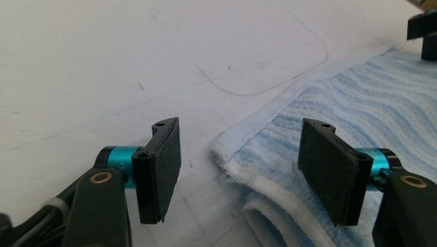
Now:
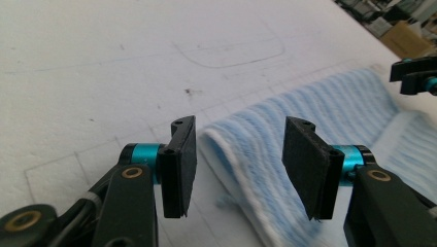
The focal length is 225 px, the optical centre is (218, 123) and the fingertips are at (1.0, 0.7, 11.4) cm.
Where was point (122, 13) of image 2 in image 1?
[137, 39]
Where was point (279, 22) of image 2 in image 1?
[317, 17]
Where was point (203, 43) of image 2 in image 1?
[234, 63]
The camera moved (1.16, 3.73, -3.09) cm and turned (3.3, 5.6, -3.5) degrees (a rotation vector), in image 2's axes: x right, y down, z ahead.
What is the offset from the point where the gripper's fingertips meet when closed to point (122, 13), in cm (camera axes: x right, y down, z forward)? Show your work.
Match in image 1: (137, 39)
Lens distortion: small
Without the rotation = (137, 39) rotated by (-3.3, -5.6, 3.5) degrees = (118, 45)
Disparity in y = 45 − 13 = 32 px
Pixels from centre = 45 − 123 = -78 px
Depth = (focal length × move down − pixels from centre × move ahead) / disparity = (225 × 3.73 − (-78) × (-3.09)) / 32 = (839.25 − 241.02) / 32 = 598.23 / 32 = 18.7 cm
Right of the camera = (x − centre x) × depth / focal length = (122 − 218) × 18.7 / 225 = -8.0 cm
Down from the camera = (y − centre y) × depth / focal length = (13 − 123) × 18.7 / 225 = -9.1 cm
From the fingertips = (right, down, depth) − fingertips = (-8.0, -9.1, 18.7) − (1.0, 0.7, 11.4) = (-9.0, -9.8, 7.3) cm
If I closed now, would that point be between the fingertips? no
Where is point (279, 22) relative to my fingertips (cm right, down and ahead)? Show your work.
Match in image 1: (317, 17)
Lens distortion: small
Without the rotation = (317, 17) rotated by (-3.3, -5.6, 3.5) degrees = (295, 41)
Disparity in y = 41 − 22 = 19 px
Pixels from centre = 41 − 123 = -82 px
Depth = (focal length × move down − pixels from centre × move ahead) / disparity = (225 × 3.73 − (-82) × (-3.09)) / 19 = (839.25 − 253.38) / 19 = 585.87 / 19 = 30.8 cm
Right of the camera ≈ 8.5 cm
Down from the camera ≈ -14.0 cm
From the fingertips = (right, down, depth) − fingertips = (8.5, -14.0, 30.8) − (1.0, 0.7, 11.4) = (7.5, -14.7, 19.4) cm
If I closed now, would that point be between the fingertips? no
